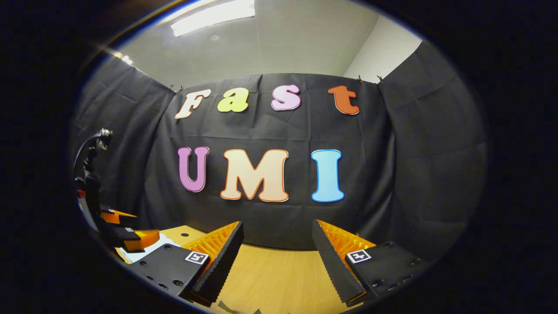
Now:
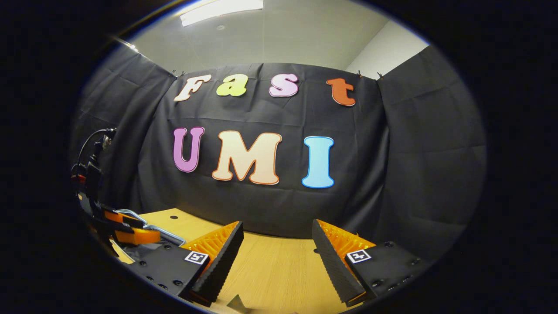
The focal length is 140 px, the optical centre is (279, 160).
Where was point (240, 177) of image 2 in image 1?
[249, 196]
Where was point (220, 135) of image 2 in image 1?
[226, 154]
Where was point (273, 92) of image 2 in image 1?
[275, 106]
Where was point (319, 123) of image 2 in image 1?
[325, 135]
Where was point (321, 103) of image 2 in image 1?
[325, 114]
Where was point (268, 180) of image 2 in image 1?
[278, 198]
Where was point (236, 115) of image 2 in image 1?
[239, 132]
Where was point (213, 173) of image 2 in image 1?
[222, 193]
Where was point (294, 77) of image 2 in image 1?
[296, 88]
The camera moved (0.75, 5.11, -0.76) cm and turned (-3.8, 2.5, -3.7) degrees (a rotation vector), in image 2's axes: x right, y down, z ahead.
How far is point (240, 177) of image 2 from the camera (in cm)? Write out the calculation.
Same point in image 1: (249, 196)
Lens distortion: too large to triangulate
Depth by eye ≈ 69.9 cm
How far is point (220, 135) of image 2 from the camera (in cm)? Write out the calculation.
Same point in image 1: (226, 154)
Lens distortion: too large to triangulate
Depth by eye ≈ 73.6 cm
